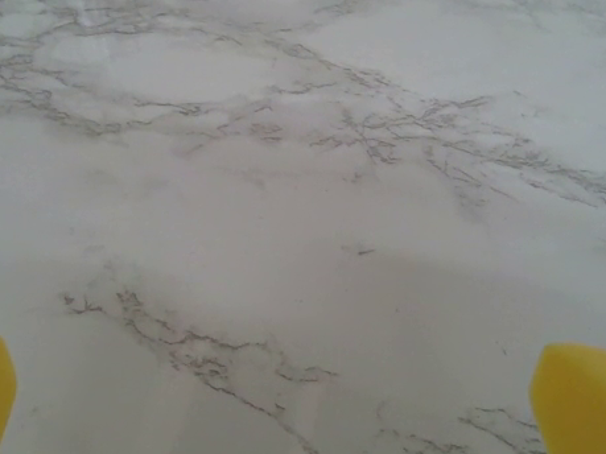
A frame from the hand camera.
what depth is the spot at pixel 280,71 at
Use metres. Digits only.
0.259
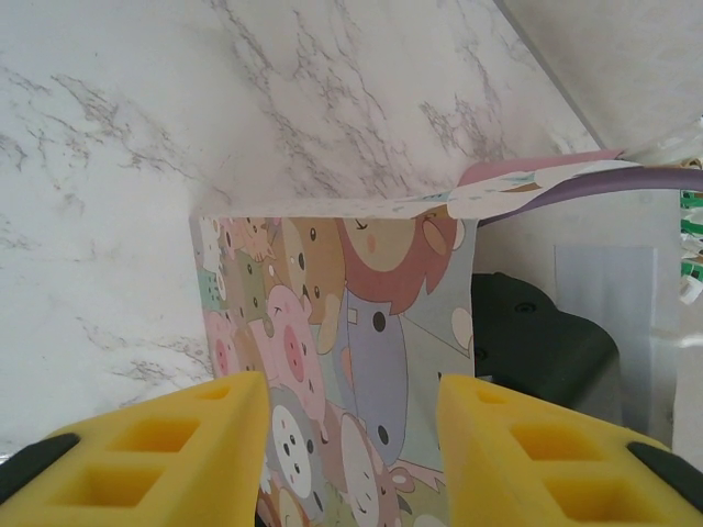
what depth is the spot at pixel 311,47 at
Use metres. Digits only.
0.359
